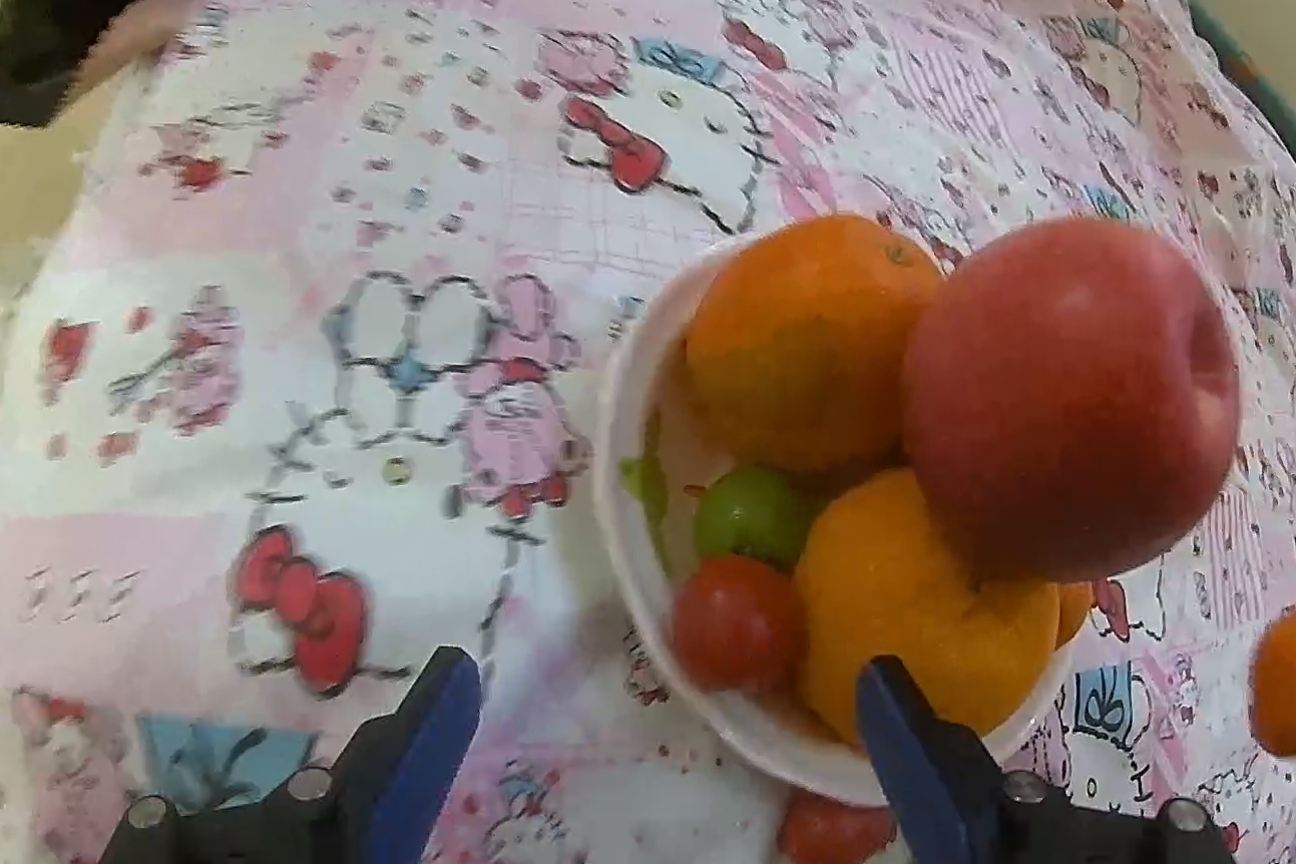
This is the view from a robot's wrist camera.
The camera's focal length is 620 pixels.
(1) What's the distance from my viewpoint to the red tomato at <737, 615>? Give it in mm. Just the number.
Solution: 144
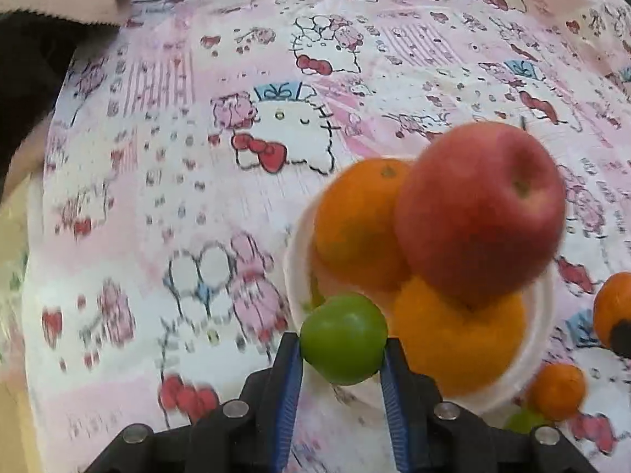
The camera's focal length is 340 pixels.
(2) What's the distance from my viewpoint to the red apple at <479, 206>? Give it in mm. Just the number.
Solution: 115
